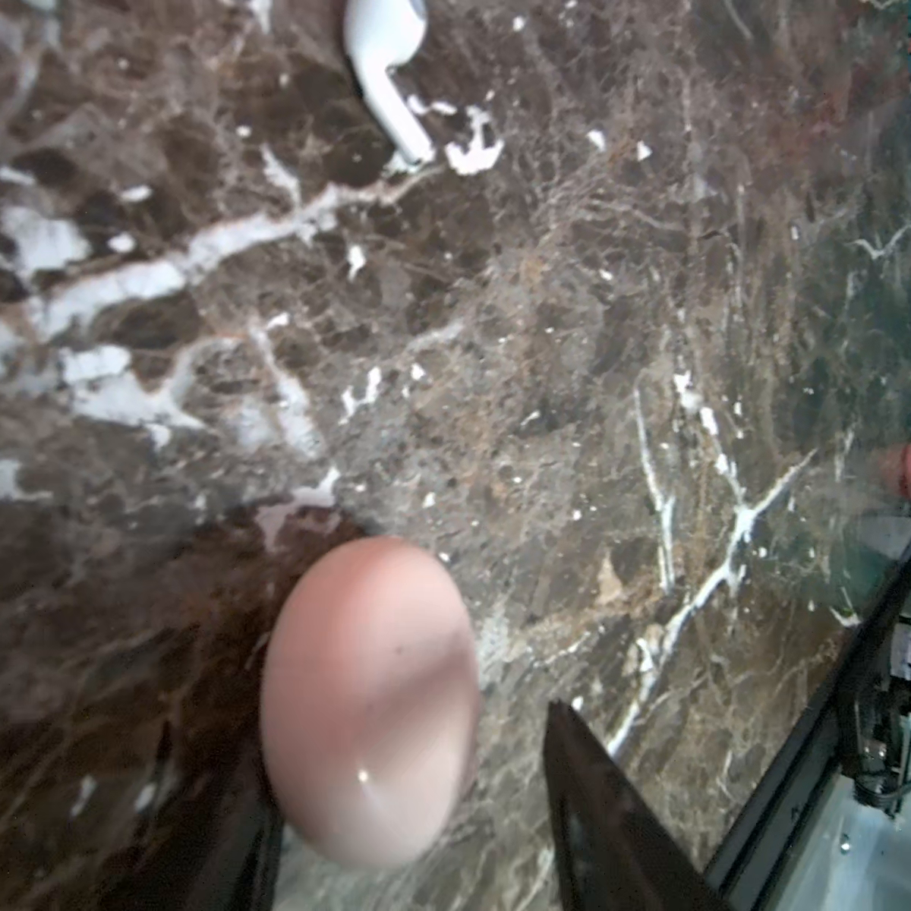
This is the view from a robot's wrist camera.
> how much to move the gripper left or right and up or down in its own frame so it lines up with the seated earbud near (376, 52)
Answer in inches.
left: 0.2 in, up: 4.2 in
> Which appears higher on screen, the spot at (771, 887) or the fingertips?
the fingertips
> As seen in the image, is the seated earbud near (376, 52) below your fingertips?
no
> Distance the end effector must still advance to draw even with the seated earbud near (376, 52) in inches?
approximately 2.6 in
